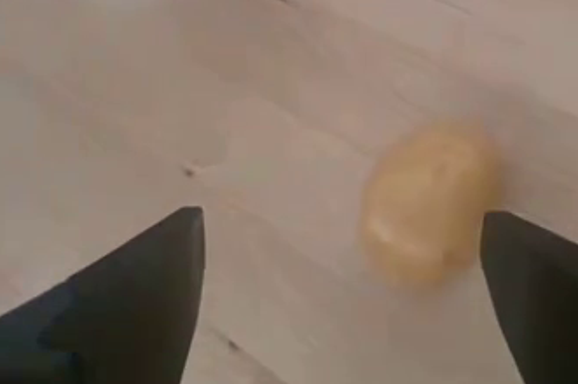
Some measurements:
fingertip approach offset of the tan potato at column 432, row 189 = 6.8 centimeters.
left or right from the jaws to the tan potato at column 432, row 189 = Right.
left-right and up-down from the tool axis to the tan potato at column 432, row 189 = 3.1 centimeters right and 2.6 centimeters down.
